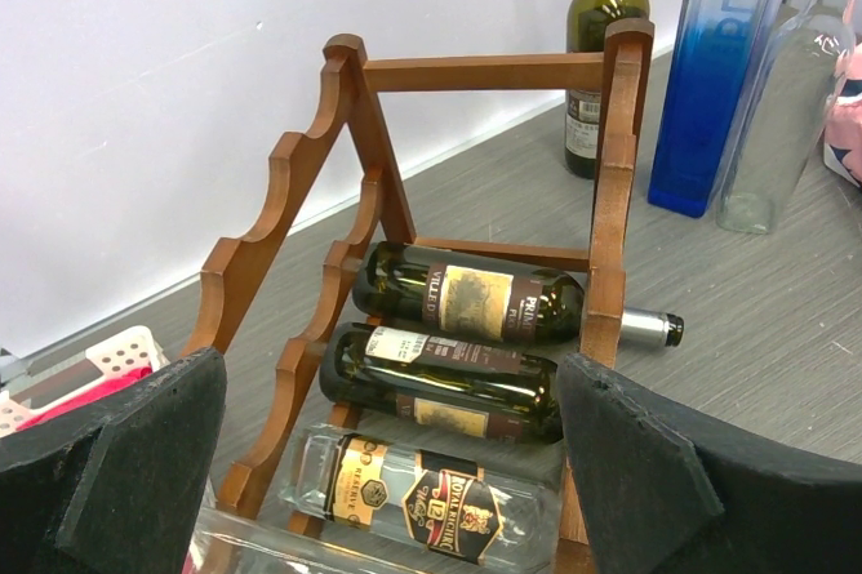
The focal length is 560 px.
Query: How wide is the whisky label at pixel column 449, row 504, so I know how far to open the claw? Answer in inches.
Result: 2.6 inches
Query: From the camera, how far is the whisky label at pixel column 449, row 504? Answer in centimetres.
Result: 38.3 centimetres
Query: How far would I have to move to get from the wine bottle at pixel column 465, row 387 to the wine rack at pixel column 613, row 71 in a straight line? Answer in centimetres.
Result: 24.5 centimetres
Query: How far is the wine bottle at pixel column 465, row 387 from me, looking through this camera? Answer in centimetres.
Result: 43.4 centimetres
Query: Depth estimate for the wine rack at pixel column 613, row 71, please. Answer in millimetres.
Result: 358 millimetres
